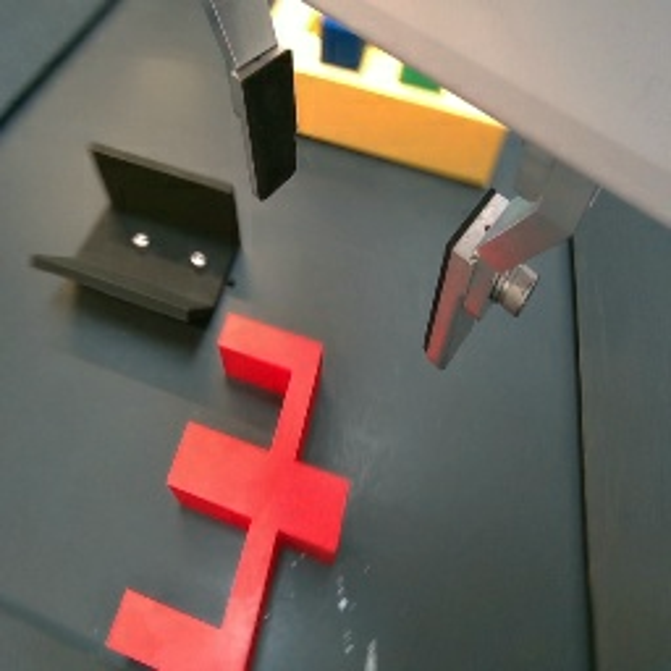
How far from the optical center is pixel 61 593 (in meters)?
0.231

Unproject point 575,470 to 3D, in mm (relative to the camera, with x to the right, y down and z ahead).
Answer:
(168, 69, 276)

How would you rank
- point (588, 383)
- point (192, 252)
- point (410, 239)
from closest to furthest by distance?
point (588, 383)
point (192, 252)
point (410, 239)

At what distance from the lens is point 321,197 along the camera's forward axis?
0.373 meters

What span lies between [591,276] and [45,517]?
0.408 meters

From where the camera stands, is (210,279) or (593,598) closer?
(593,598)

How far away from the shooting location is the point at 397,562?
0.809 feet

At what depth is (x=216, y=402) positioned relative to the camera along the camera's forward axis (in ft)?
0.933

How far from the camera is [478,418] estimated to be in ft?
0.947

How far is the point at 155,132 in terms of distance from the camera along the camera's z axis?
40.0cm

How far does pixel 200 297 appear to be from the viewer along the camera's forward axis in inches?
12.30

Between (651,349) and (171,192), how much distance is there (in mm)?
351

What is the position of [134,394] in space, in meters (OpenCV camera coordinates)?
(-0.135, 0.031, 0.284)

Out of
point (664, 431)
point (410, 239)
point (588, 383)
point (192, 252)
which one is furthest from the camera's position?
point (410, 239)

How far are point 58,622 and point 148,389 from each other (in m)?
0.112

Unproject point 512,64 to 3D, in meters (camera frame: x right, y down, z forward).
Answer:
(0.029, -0.032, 0.063)

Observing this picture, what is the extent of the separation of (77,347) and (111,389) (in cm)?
4.1

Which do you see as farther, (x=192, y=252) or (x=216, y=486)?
(x=192, y=252)

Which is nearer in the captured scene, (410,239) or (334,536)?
(334,536)

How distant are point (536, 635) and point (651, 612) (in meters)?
0.058

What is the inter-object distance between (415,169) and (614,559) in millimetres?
283

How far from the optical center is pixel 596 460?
0.872 ft

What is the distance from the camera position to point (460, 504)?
26.3 cm
